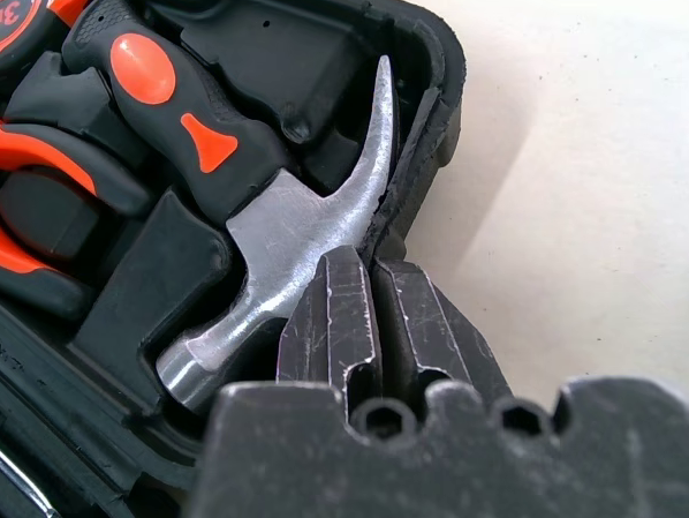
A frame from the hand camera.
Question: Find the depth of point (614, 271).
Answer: 4.5 inches.

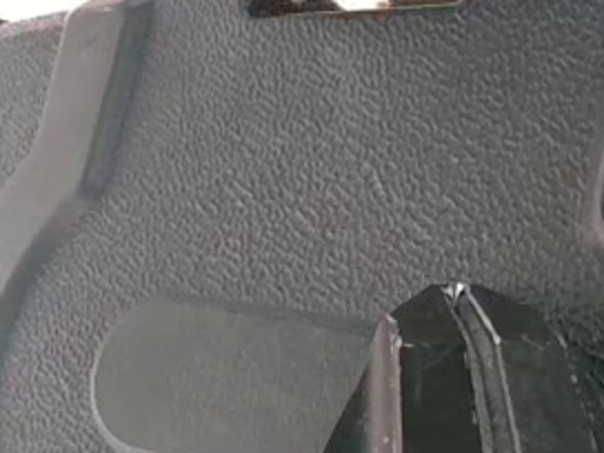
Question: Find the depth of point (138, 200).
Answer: 5.4 inches.

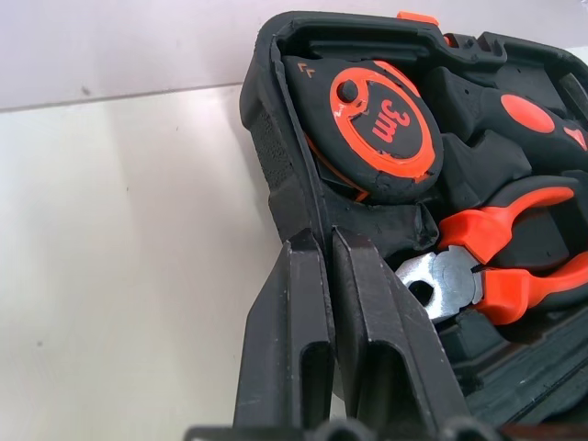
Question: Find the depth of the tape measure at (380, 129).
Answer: 4.6 inches.

